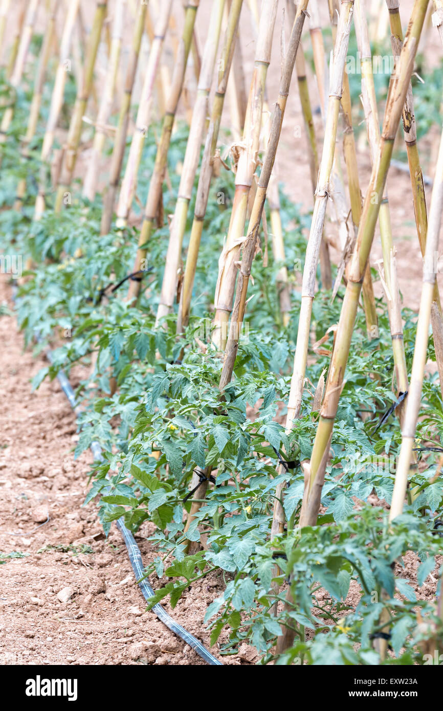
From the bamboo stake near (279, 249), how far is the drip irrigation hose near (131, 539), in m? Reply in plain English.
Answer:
In the real scene, the bamboo stake near (279, 249) and the drip irrigation hose near (131, 539) are separated by 0.64 metres, point to point.
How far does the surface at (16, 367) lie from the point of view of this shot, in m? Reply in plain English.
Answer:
The estimated depth of the surface at (16, 367) from the camera is 2.10 metres.
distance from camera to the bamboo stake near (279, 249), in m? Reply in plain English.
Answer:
From the viewpoint of this photo, the bamboo stake near (279, 249) is 1.87 metres away.
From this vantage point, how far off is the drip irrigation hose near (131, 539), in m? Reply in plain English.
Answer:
The drip irrigation hose near (131, 539) is at a depth of 1.51 metres.
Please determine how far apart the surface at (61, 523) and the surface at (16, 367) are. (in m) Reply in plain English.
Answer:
Taking depth into account, the surface at (61, 523) and the surface at (16, 367) are 0.59 metres apart.
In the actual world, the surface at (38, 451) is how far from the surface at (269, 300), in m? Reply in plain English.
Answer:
The straight-line distance between the surface at (38, 451) and the surface at (269, 300) is 0.50 metres.
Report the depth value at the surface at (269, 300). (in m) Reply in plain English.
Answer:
The surface at (269, 300) sits 1.82 metres from the camera.
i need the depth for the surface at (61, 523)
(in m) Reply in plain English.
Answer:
In this image, the depth of the surface at (61, 523) is roughly 1.60 metres.
